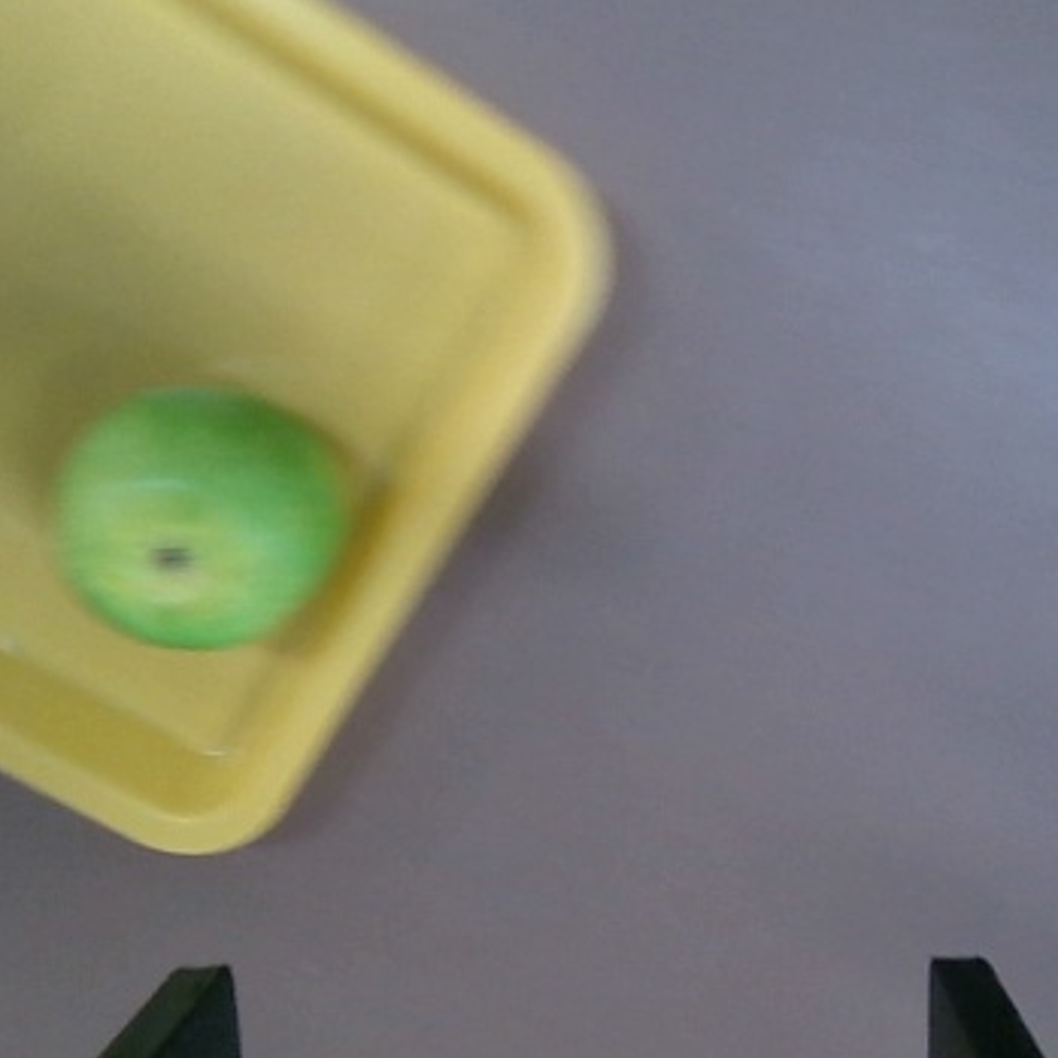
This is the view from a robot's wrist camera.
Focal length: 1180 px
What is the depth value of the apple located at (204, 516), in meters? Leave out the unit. 0.316
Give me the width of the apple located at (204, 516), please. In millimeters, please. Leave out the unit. 78
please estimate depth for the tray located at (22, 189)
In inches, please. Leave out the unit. 14.2
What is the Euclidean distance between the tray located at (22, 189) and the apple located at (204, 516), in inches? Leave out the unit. 5.3
